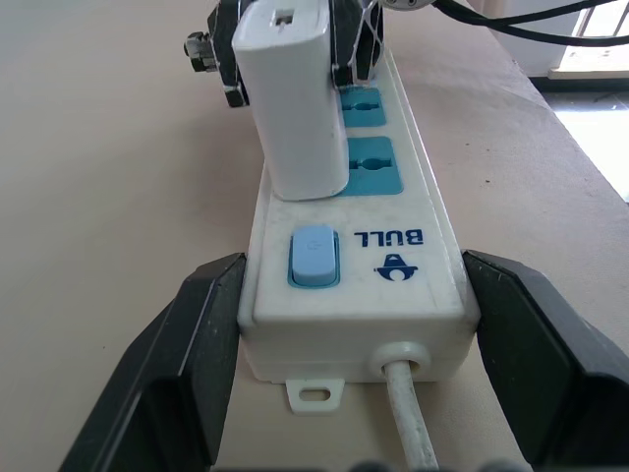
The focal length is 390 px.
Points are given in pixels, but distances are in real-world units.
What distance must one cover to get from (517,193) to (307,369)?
119 mm

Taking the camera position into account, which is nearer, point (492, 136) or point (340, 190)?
point (340, 190)

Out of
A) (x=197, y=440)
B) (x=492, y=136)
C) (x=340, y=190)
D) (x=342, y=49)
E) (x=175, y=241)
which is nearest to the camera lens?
(x=197, y=440)

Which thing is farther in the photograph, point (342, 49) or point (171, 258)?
point (171, 258)

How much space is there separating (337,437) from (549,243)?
10.4cm

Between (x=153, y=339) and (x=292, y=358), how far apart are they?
43 mm

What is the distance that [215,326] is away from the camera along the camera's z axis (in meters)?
0.076

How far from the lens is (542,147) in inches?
7.19

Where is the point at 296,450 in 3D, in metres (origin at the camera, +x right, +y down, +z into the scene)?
(-0.005, 0.056, 0.100)

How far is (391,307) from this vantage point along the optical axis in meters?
0.090

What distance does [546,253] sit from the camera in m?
0.140

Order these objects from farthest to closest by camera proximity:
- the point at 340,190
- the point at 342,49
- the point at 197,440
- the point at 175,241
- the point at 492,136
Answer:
the point at 492,136 > the point at 175,241 > the point at 340,190 > the point at 342,49 > the point at 197,440

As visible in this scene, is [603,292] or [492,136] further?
[492,136]

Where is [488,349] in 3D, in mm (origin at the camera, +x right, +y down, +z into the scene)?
(39, 25, 87)

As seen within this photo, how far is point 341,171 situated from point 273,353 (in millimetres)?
55

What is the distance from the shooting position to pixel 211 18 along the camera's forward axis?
12.4 cm

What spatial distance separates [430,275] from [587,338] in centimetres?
3.7

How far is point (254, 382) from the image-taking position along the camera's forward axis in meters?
0.113

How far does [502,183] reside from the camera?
16.7 cm

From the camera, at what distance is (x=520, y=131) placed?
0.193m

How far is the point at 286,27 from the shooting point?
0.093 m

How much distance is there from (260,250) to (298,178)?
2.4 cm

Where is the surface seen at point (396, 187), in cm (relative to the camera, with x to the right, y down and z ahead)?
(2.6, -1.6, 12.1)
